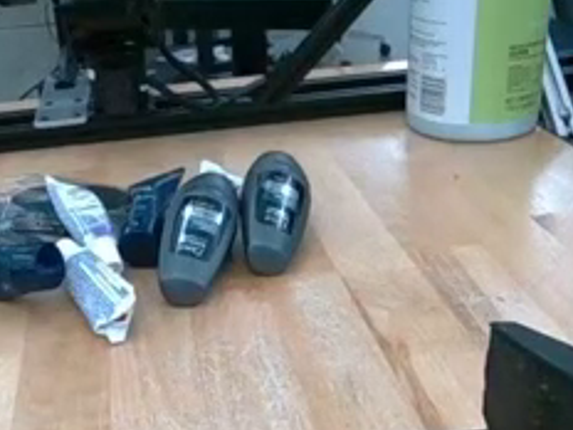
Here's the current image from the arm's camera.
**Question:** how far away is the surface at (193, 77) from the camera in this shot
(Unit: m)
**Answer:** about 0.807 m

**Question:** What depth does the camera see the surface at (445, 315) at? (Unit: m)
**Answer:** about 0.453 m

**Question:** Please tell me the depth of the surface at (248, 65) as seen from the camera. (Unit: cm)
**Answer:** about 116.2 cm

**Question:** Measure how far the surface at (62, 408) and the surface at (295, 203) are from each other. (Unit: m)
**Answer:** about 0.203 m

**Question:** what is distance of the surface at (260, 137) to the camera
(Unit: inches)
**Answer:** about 28.7 in

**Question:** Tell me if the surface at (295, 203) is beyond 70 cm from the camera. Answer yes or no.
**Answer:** no

